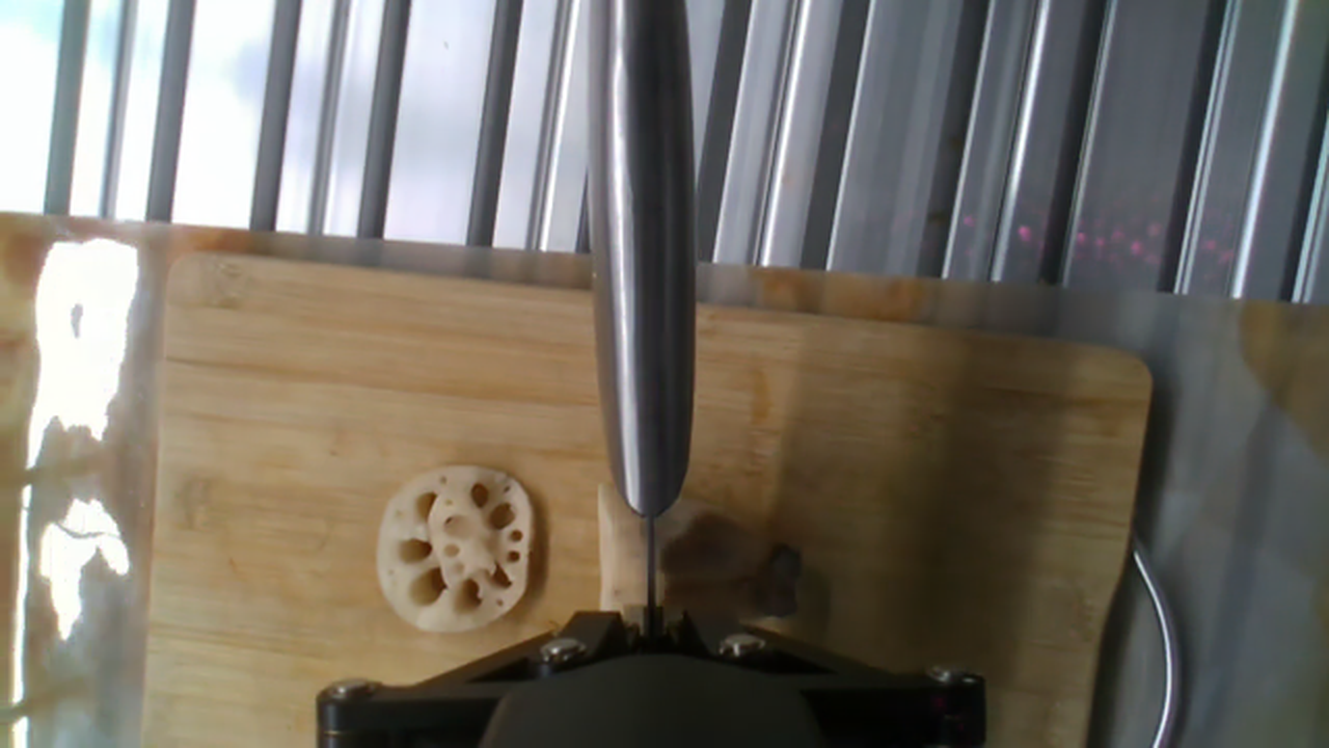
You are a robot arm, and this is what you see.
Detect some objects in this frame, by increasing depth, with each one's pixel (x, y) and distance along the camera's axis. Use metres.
1. wooden cutting board: [966, 499]; 0.313 m
2. brown food piece: [707, 562]; 0.315 m

